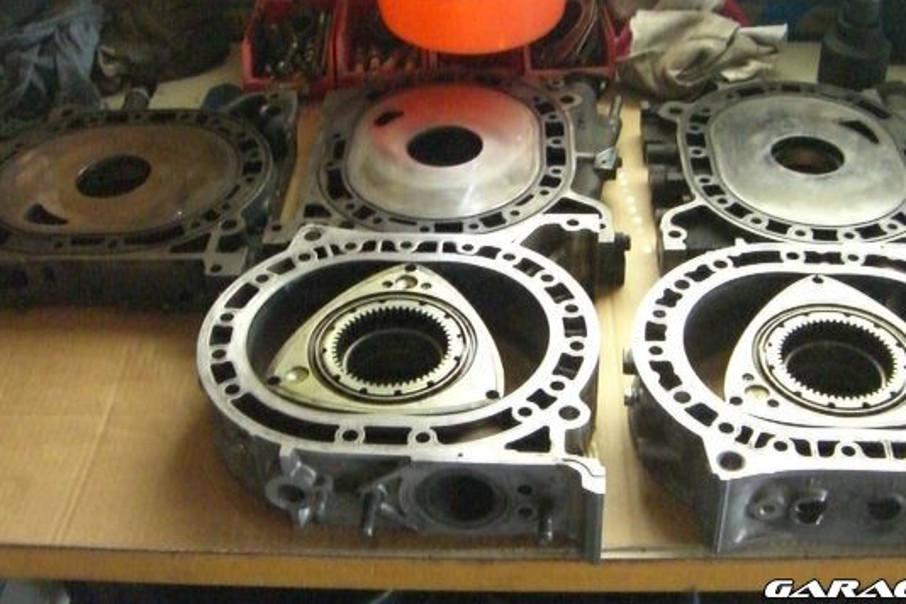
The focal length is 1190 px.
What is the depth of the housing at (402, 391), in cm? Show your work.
Endpoints: (197, 376), (598, 376)
True span ~ 32.6 cm
Apparent span = 598 - 197 = 401 px
Distance from the camera = focal length * true span / apparent span = 1190 * 32.6 / 401 = 96.7 cm
